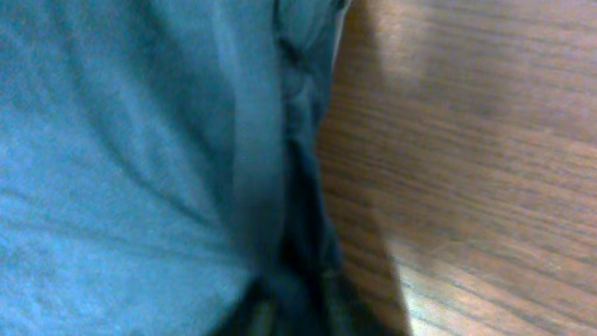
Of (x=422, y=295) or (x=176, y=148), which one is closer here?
(x=422, y=295)

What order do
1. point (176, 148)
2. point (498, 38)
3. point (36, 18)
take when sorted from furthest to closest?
point (36, 18) → point (176, 148) → point (498, 38)

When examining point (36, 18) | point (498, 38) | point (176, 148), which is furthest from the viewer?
point (36, 18)

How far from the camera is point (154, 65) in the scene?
173 millimetres

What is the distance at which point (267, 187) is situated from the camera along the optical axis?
0.478 ft

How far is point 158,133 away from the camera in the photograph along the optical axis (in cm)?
17.0

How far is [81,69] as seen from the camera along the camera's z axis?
0.183m

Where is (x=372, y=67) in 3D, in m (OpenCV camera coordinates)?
(0.035, -0.049, 0.146)

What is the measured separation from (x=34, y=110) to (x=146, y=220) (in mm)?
106

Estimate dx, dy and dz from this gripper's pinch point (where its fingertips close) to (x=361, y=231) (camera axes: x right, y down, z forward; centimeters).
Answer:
(3.0, -0.4, 5.0)

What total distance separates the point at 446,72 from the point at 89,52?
201mm

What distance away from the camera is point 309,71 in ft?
0.478

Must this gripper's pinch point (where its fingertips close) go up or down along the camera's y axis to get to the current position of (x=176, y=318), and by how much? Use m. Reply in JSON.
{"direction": "down", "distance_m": 0.050}

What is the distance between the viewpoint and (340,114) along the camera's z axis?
150 millimetres

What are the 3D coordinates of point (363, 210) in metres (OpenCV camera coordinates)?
(0.030, 0.020, 0.146)

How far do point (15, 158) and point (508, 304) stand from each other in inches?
11.27

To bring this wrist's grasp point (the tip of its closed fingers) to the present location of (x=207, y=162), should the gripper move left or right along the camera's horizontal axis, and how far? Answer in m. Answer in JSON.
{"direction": "left", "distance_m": 0.050}

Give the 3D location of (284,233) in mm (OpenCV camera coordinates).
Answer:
(-7, 30, 139)

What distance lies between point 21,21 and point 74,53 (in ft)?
0.144

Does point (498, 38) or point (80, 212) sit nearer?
point (498, 38)

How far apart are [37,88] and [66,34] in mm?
39

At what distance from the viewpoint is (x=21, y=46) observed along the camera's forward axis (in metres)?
0.190

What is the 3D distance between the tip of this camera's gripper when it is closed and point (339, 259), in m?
0.057

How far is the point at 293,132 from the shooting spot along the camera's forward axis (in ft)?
0.473

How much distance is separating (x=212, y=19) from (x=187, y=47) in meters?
0.022

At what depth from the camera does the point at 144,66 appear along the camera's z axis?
0.569ft
